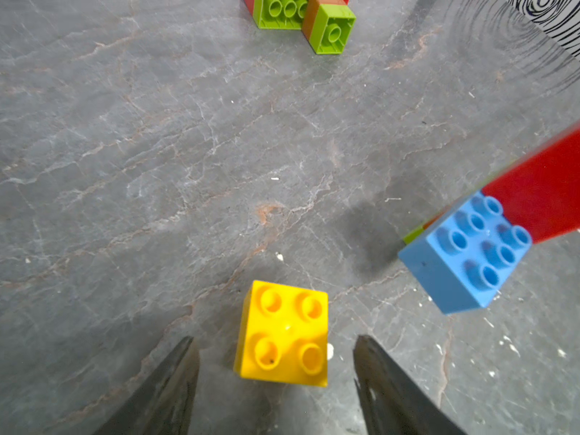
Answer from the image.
Range to the tabletop located at <118, 169>? Tell me briefly. -> That's 14 cm.
Which lies at the greater depth: the spot at pixel <22, 327> or the spot at pixel <176, 56>? Tell me briefly. -> The spot at pixel <176, 56>, it's more distant.
The spot at pixel <225, 272> to the tabletop located at <118, 169>, how far? Tell me briefly. -> 9 cm
What's the z-distance of the spot at pixel <543, 60> from the camera? Tell me briefly. -> I'd estimate 41 cm.
What depth does the camera see the yellow brick located at <285, 335> at? Tell me briefly. -> That's 9 cm.
